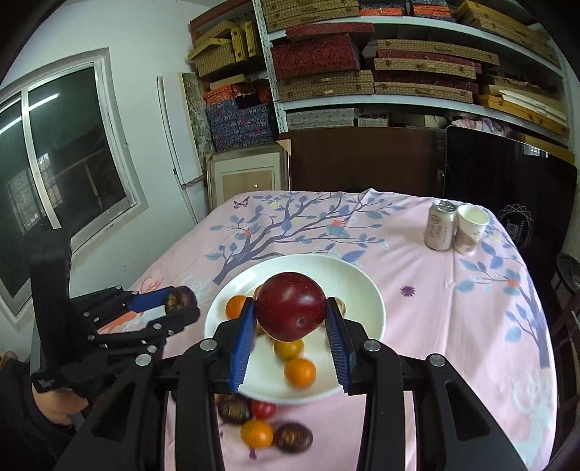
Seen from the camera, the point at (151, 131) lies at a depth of 41.9 in.
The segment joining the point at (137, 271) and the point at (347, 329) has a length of 57.4 in.
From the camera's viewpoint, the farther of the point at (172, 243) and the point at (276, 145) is the point at (172, 243).
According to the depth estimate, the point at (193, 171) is 56.5 in from the camera.
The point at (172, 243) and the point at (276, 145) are 37.2 in apart.
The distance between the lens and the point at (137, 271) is 45.3 in.
